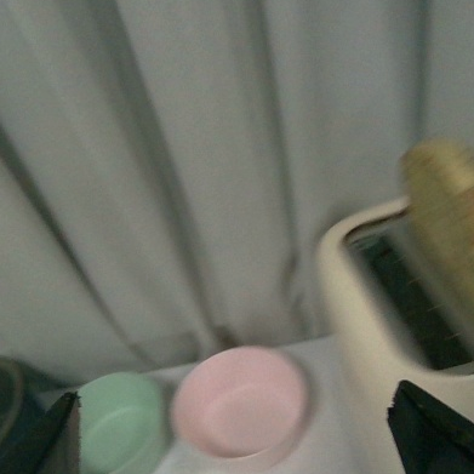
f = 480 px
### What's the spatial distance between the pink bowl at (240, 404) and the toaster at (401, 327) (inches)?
~8.6 in.

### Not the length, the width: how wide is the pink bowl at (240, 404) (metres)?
~0.112 m.

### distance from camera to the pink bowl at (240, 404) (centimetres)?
~45.1 cm.

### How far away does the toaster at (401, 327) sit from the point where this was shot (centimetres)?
~26.0 cm.

